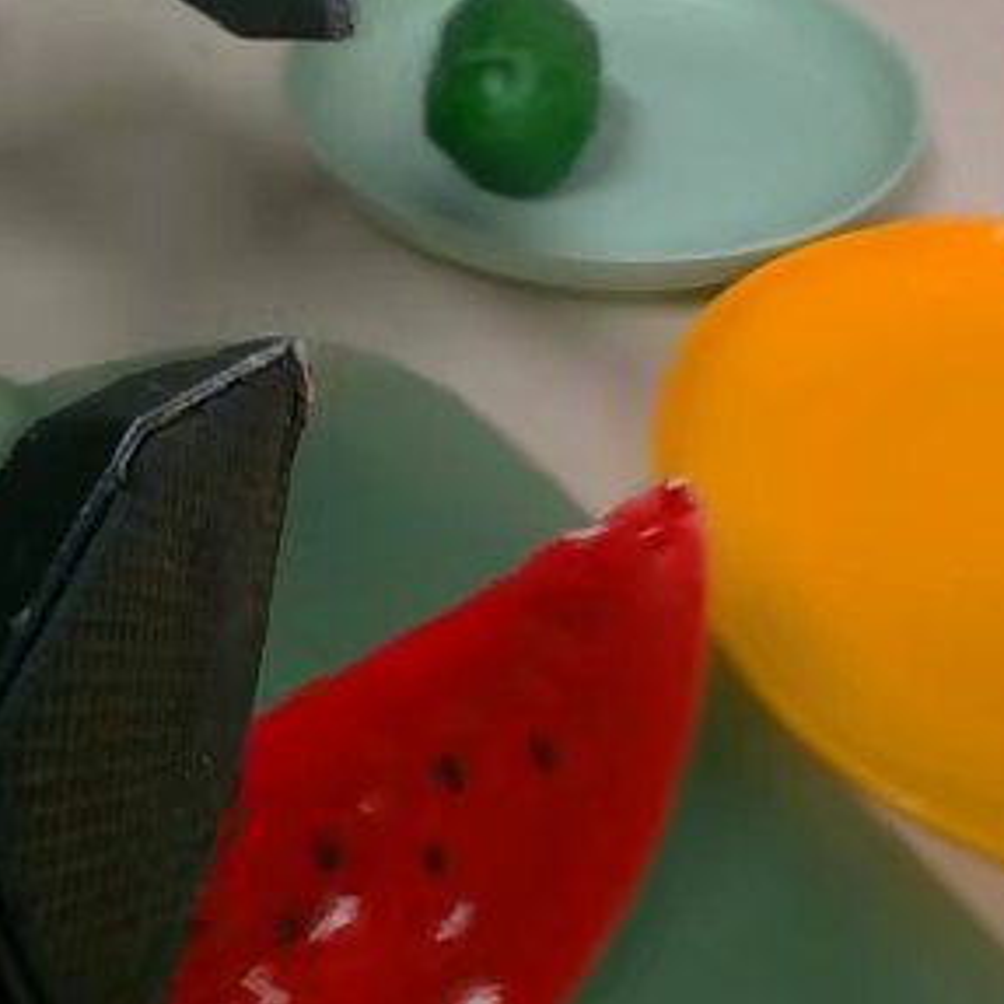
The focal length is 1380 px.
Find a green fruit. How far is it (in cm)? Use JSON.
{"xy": [512, 92], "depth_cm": 40.0}
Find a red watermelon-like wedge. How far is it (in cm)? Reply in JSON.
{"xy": [460, 750], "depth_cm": 21.0}
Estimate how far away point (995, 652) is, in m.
0.293
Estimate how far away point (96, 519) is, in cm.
6.8
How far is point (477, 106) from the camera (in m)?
0.398
